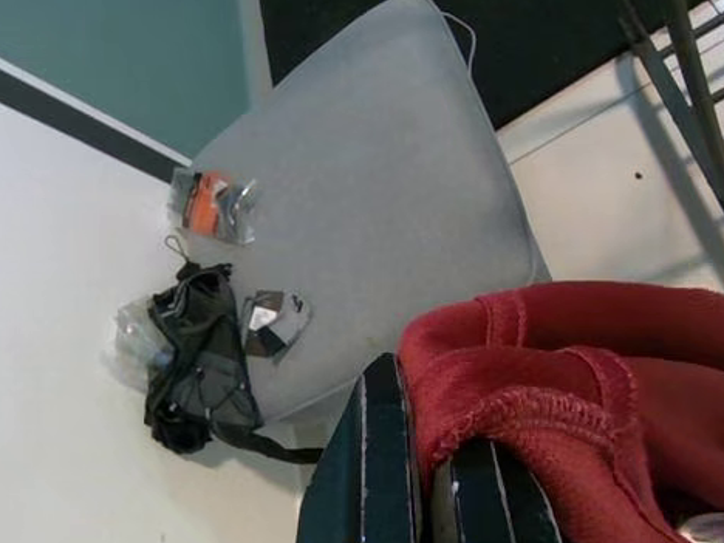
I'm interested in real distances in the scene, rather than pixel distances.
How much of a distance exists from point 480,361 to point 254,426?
82.5 cm

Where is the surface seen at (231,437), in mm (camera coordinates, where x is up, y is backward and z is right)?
(-232, -878, -185)

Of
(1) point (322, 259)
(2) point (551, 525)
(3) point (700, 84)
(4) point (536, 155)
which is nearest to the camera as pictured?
(2) point (551, 525)

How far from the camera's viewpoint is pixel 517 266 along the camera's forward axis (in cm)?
72.7

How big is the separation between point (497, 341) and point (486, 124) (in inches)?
30.42

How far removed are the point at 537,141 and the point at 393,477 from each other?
46.35 inches

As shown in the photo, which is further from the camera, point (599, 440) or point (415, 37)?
point (415, 37)

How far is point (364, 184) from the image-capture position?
2.857 ft

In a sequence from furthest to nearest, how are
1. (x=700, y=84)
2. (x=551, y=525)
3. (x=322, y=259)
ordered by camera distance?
(x=322, y=259) > (x=700, y=84) > (x=551, y=525)

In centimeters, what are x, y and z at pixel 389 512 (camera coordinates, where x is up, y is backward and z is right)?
(-2.6, -6.8, 0.3)

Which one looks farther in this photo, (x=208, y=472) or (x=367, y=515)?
(x=208, y=472)

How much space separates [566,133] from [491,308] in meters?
1.114

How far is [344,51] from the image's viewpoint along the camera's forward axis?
39.23 inches

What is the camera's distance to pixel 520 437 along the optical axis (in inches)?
2.94

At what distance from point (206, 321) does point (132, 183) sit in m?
0.369

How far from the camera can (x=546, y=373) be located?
0.277ft

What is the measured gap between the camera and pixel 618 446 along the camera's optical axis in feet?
0.252

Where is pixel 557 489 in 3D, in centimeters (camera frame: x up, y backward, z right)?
(-2.6, -7.4, 2.3)

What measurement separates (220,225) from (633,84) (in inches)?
29.32

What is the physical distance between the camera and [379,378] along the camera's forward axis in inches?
3.50

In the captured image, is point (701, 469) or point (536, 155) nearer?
point (701, 469)

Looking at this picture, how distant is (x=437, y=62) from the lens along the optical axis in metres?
0.888

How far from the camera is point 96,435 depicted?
0.884 meters
